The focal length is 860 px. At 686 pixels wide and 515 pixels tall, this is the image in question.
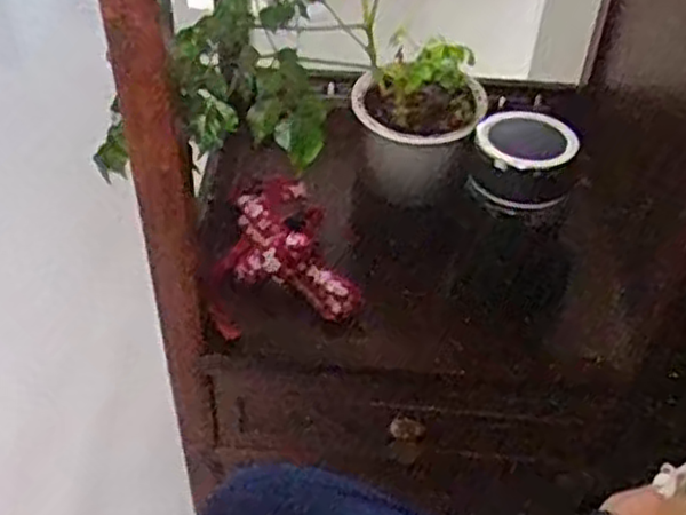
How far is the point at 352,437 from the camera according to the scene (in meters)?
0.74

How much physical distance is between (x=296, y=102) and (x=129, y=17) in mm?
154

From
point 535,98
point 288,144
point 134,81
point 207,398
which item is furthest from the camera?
point 535,98

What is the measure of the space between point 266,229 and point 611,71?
0.34 m

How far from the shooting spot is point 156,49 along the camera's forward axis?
1.554 feet

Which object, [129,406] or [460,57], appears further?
[129,406]

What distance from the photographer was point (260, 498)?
550mm

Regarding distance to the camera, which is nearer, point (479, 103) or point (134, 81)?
point (134, 81)

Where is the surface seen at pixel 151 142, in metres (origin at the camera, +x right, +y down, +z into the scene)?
(-0.118, -0.071, 0.524)

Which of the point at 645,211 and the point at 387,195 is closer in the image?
the point at 645,211

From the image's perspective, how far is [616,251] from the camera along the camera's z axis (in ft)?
2.17

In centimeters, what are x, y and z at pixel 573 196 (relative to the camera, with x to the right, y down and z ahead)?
(16.7, -4.5, 63.2)

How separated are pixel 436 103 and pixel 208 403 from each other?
31.1cm

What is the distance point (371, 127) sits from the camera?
2.332 ft

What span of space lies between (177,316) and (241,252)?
0.320 ft

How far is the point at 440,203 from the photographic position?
2.415ft

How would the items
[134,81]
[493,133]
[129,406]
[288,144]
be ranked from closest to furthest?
[134,81] < [288,144] < [493,133] < [129,406]

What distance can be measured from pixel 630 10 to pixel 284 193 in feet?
1.13

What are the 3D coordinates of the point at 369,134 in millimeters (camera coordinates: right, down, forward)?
(22, -103, 717)

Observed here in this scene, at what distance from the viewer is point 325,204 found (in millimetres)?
810

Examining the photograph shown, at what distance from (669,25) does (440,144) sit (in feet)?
0.62

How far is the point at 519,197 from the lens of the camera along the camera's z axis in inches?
25.57

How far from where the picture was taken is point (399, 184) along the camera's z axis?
745 mm
